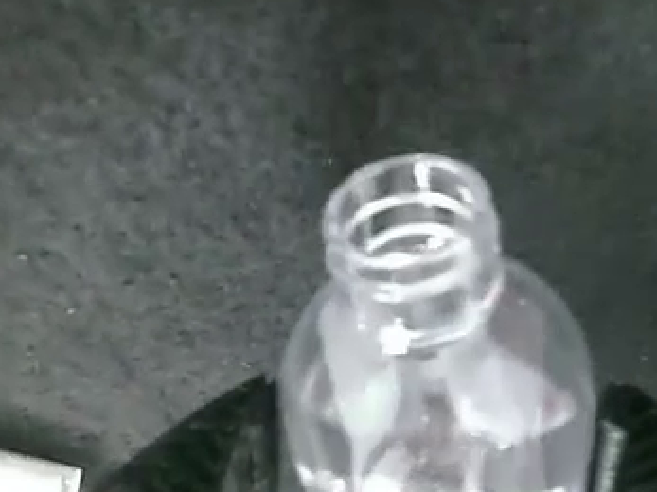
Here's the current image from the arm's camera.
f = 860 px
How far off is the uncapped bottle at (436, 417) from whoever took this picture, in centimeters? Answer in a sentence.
Measured from the camera, the uncapped bottle at (436, 417) is 11.1 cm away.
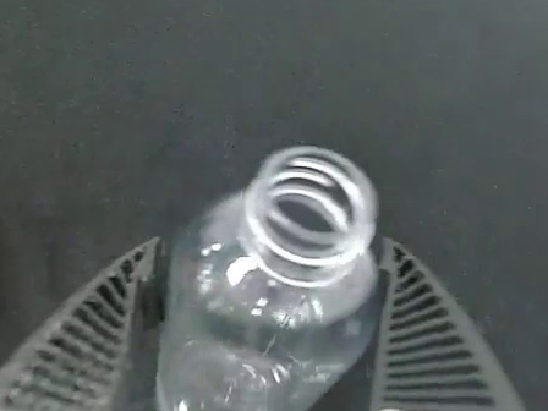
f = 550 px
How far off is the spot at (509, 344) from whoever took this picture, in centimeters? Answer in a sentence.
Measured from the camera, the spot at (509, 344) is 20.2 cm away.
